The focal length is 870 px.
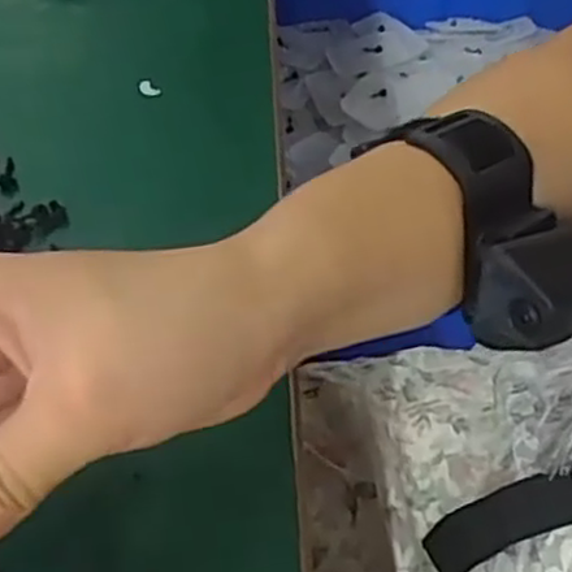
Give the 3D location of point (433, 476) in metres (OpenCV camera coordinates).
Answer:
(0.068, 0.087, 0.404)

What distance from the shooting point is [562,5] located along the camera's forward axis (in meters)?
0.812

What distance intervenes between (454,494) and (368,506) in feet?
0.137

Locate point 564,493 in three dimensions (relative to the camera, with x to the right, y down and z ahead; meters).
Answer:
(0.099, 0.073, 0.313)

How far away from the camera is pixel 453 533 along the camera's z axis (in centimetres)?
35.6

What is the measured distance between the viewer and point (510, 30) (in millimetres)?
811

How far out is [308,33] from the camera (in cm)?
77.8

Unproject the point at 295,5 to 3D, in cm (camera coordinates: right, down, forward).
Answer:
(0.9, -25.6, 78.5)

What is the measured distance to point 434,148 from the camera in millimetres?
288

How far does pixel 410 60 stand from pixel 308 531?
480 mm

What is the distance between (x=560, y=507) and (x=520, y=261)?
100mm

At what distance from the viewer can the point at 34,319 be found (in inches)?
8.53

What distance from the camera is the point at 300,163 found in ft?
2.243

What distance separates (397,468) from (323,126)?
38.7 cm

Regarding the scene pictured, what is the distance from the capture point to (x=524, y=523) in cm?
32.4

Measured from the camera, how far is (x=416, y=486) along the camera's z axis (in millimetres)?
404
